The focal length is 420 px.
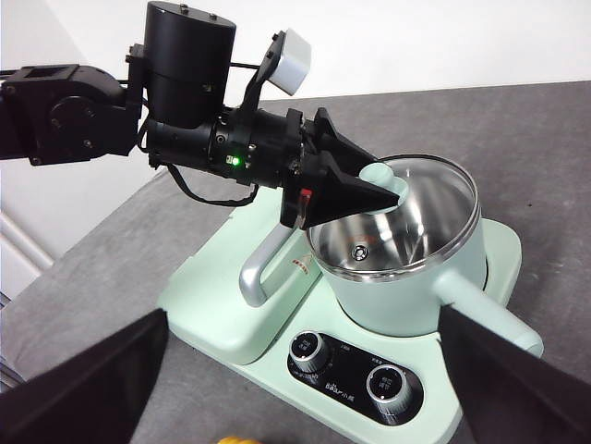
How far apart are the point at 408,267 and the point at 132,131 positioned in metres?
0.23

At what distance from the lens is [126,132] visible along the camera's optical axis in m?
0.30

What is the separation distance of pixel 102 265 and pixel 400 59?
0.68m

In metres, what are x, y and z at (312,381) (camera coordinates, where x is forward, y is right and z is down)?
(0.378, 0.009, 0.146)

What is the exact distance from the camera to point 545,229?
1.543ft

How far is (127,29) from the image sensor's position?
3.784 feet

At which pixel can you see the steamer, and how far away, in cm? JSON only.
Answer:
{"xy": [397, 296], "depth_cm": 34.1}

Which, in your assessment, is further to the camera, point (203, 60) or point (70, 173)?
point (70, 173)

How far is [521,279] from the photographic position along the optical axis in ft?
1.43

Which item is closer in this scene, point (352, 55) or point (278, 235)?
point (278, 235)

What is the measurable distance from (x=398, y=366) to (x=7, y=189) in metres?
1.45

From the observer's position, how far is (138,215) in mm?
867

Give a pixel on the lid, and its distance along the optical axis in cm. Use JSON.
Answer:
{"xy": [434, 198], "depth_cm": 38.7}

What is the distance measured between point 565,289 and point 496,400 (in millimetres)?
387

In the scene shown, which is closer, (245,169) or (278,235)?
(245,169)

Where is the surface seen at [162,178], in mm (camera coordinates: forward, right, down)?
(960, -324, -98)

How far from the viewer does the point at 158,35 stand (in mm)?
266

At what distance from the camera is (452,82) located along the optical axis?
2.510ft

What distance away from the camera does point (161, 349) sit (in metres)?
0.12
